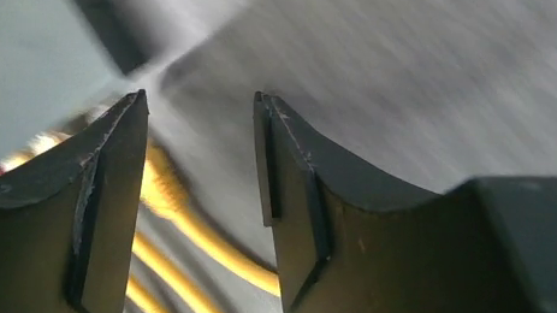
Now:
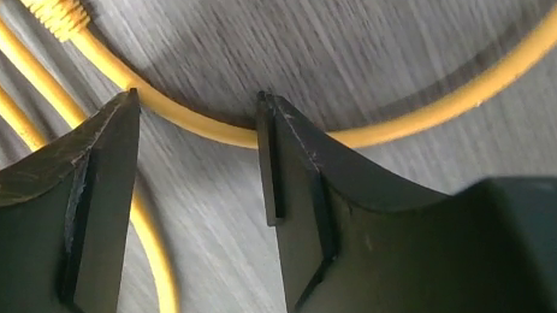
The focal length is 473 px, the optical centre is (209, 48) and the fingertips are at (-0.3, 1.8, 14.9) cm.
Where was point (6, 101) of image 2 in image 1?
[139, 290]
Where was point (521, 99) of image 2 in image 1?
out of view
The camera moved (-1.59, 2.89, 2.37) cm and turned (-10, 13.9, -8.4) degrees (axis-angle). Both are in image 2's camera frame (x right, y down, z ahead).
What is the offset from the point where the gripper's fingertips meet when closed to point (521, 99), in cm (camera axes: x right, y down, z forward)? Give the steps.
Match in image 1: out of view, so can't triangulate
Depth ≈ 14.5 cm
Right of the camera = (x − centre x) × depth ÷ focal length = (521 − 209) × 14.5 ÷ 473 = 9.6 cm
Down from the camera = (y − centre y) × depth ÷ focal length = (99 − 48) × 14.5 ÷ 473 = 1.6 cm
Offset = (right, down, depth) − fingertips = (9.6, 1.6, 14.5) − (-0.3, 1.8, 14.9) = (9.9, -0.2, -0.4) cm
Between the fingers? no
